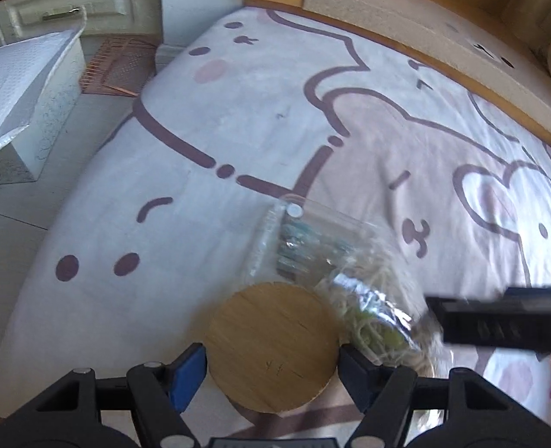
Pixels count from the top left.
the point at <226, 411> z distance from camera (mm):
157
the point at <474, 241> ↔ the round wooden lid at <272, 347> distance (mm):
209
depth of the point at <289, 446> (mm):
54
